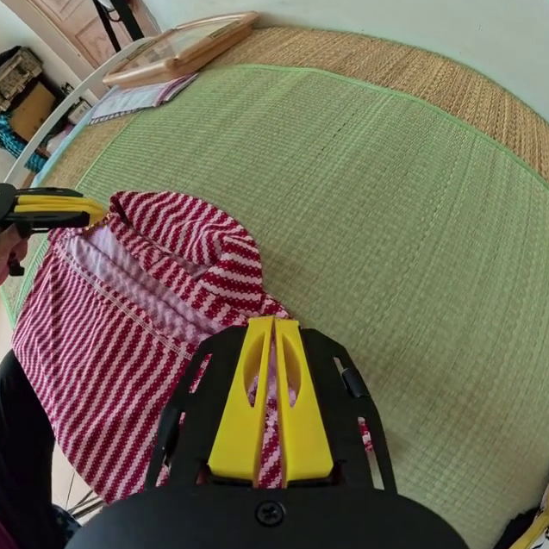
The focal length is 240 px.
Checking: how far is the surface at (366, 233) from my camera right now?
About 26.6 cm

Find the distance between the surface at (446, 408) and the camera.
About 18.3 cm

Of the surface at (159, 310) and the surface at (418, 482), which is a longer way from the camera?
The surface at (159, 310)

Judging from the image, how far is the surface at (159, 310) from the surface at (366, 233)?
About 26.0 cm

